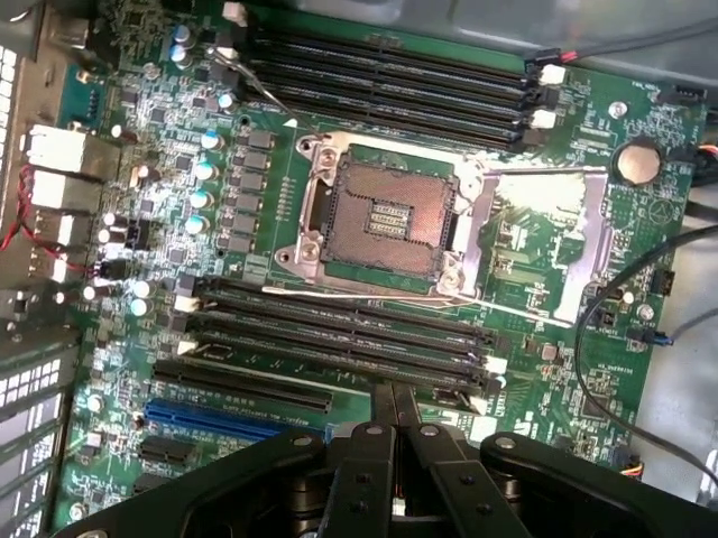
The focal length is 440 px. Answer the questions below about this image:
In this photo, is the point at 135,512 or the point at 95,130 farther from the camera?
the point at 95,130

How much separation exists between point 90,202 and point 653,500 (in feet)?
0.786

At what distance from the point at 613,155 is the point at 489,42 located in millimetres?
82

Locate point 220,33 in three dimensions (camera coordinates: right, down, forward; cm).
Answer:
(-6.7, -11.8, 21.4)

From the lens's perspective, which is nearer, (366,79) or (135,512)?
(135,512)

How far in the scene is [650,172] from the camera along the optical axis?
0.691 ft

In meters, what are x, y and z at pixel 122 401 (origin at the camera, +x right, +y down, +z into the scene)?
(-0.122, 0.066, 0.226)

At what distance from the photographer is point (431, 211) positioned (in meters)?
0.216

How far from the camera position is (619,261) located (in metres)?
0.217

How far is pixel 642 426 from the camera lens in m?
0.228

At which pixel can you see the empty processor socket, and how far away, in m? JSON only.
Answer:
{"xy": [387, 219], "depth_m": 0.217}

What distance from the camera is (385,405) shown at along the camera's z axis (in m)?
0.134

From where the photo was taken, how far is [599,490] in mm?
84

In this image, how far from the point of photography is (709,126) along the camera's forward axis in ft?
0.721

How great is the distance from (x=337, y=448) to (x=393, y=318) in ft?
0.368

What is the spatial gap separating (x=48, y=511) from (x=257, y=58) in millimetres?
255

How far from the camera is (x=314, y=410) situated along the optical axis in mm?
217

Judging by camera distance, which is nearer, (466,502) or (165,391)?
(466,502)
